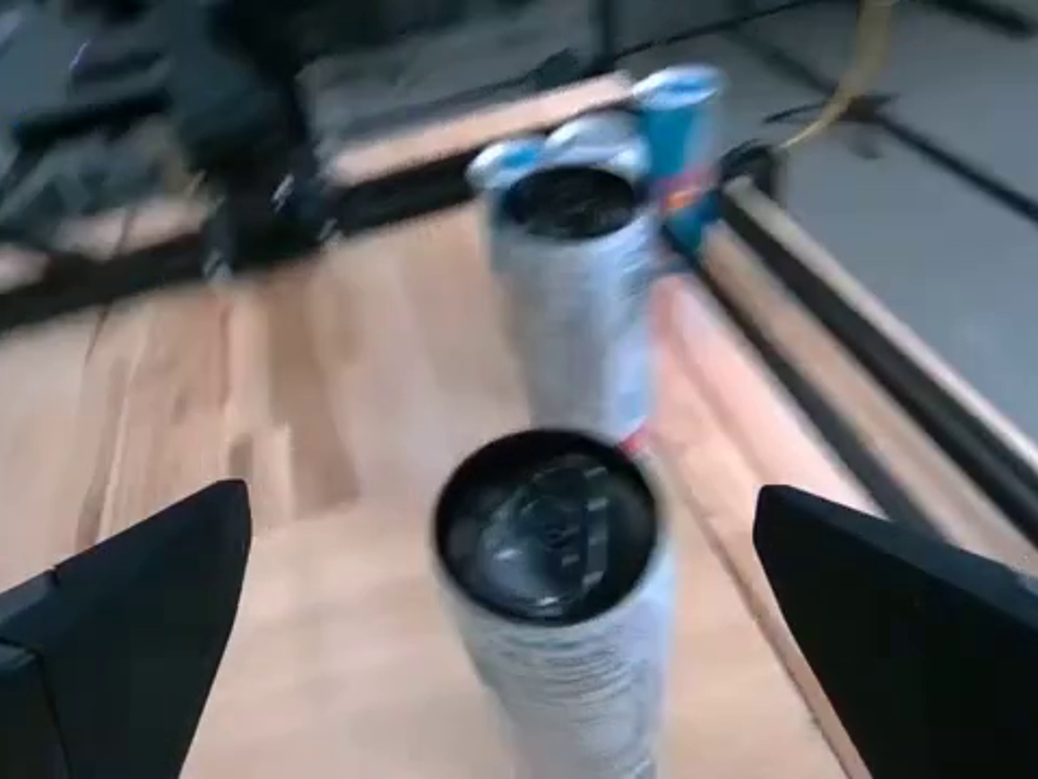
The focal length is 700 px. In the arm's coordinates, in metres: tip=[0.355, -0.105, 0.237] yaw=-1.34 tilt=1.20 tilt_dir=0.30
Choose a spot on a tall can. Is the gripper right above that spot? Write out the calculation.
Tall can: at (574, 226)
Where the gripper would land: (562, 724)
Error right in the picture ~ 0.025 m
Error up in the picture ~ 0.159 m
Picture right, in the arm's axes = (cos(yaw), sin(yaw)) = (cos(-1.34), sin(-1.34)) = (0.229, -0.973)
Picture up, in the arm's axes = (-sin(yaw), cos(yaw)) = (0.973, 0.229)
Move = error right * picture right + error up * picture up = 0.025 * (0.229, -0.973) + 0.159 * (0.973, 0.229) = (0.160, 0.012) m
Target = tip + move = (0.355, -0.105) + (0.160, 0.012) = (0.515, -0.093) m
Length of the move = sqrt(0.160**2 + 0.012**2) = 0.160 m
Lined up (within 0.02 m)? 0.160 >= 0.02, so no
